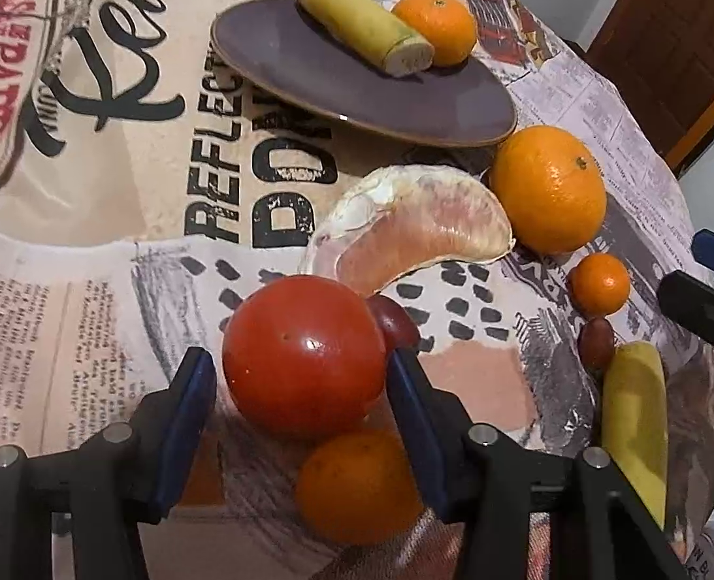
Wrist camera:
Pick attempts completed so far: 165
How far back is the tabletop @ column 51, row 251 relative to the tomato @ column 303, row 355, as seen by the camera? Give it in mm. Number only.
28
Can you tell me which is farther away, the spot at column 330, row 292 or the spot at column 180, row 55?
spot at column 180, row 55
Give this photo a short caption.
Gripper reaching for a tomato among fruit
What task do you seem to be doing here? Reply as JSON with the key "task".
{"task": "picking up a tomato from the table"}
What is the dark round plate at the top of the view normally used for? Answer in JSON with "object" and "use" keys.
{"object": "plate", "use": "serving or holding food"}
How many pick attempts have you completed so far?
I have completed 165 pick attempts so far.
In this picture, how far from the camera is the spot at column 376, row 296? Give it in mm. Number only.
146
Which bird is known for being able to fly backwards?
The hummingbird
